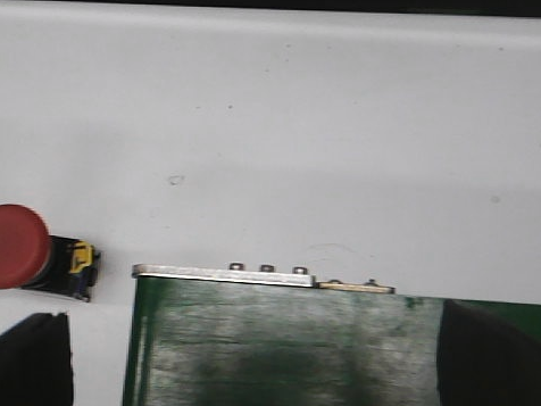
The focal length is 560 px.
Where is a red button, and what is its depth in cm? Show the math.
Pixel: (6, 248)
Edge pixels: (6, 205), (6, 288)
Span in the image = 288 - 205 = 83 px
Real span ≈ 3.6 cm
Depth = focal length · real span / span in the image = 560 · 3.6 / 83 = 24.3 cm
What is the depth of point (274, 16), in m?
0.355
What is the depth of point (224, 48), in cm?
35.0
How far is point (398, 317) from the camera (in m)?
0.231
